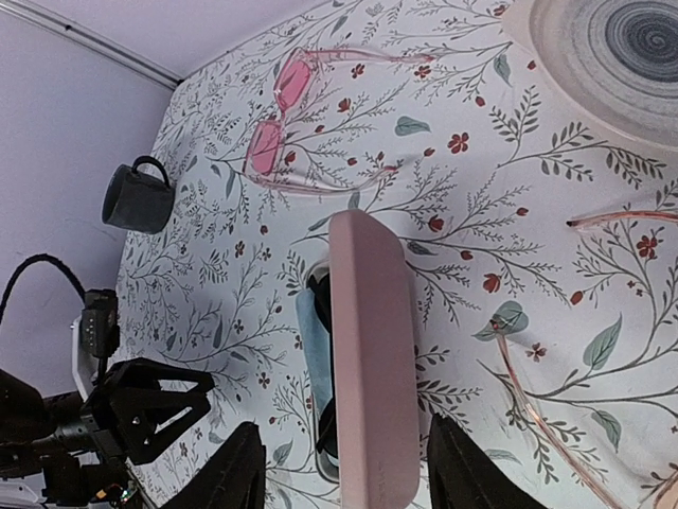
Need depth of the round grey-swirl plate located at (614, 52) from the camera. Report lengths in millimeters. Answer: Approximately 163 millimetres.
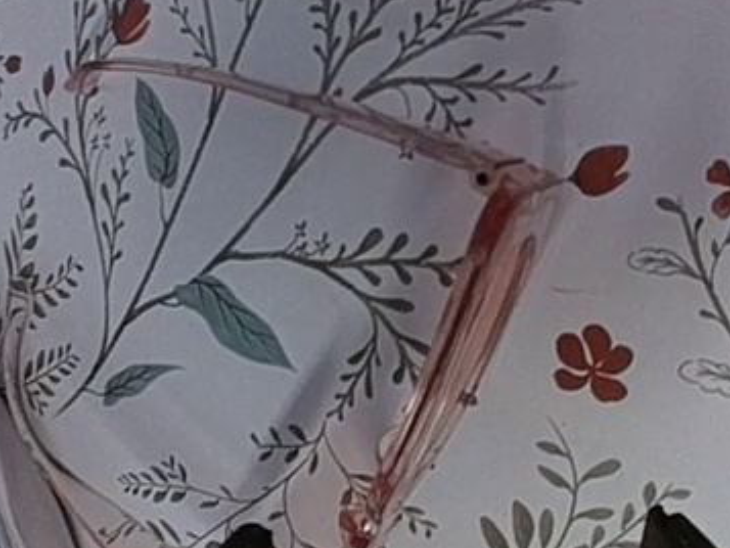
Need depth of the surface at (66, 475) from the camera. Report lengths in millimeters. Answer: Approximately 234 millimetres.
